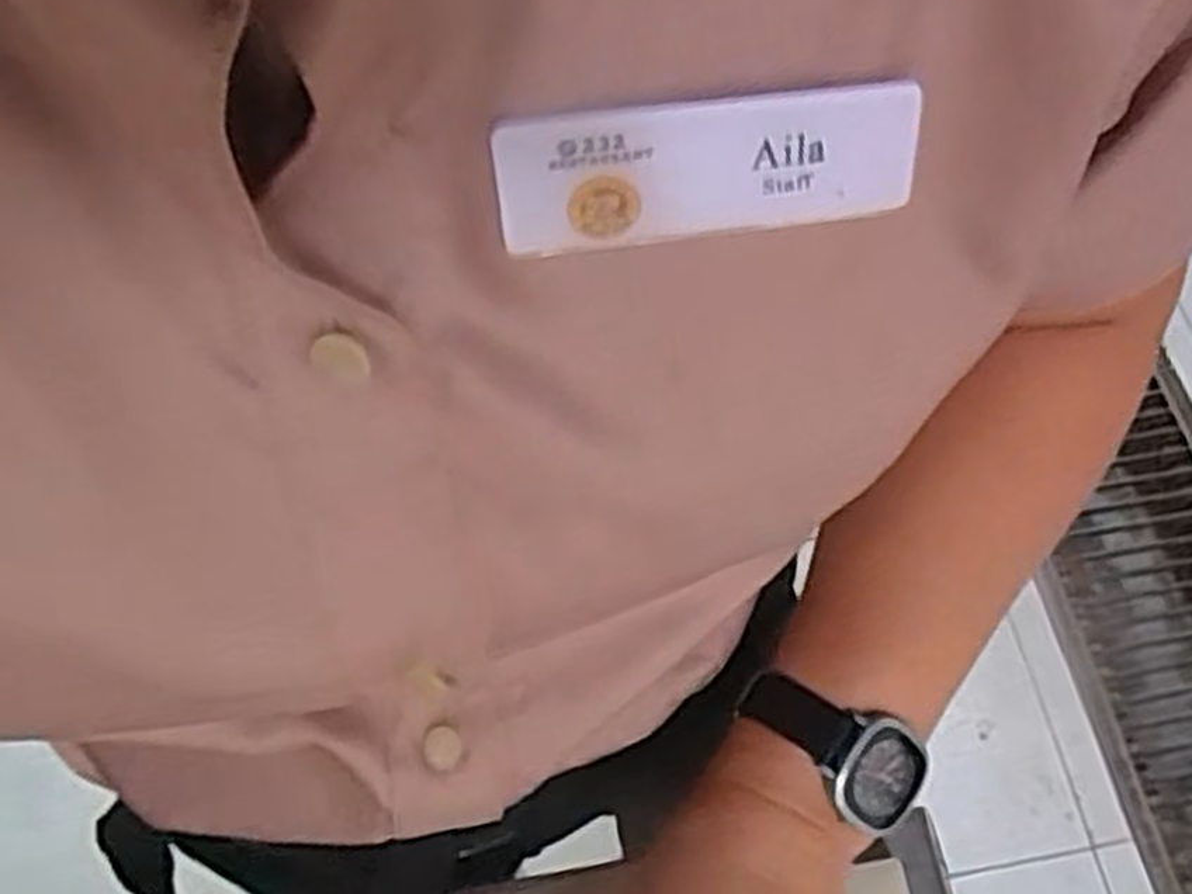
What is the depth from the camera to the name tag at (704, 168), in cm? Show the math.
Opposite edges: (497, 192), (920, 141)
Actual size across the view ~ 7.5 cm
Size in pixels = sqrt((920 - 497)**2 + (192 - 141)**2) = 426 px
Focal length ~ 1120 px
Distance = focal length * actual size / size in pixels = 1120 * 7.5 / 426 = 19.7 cm
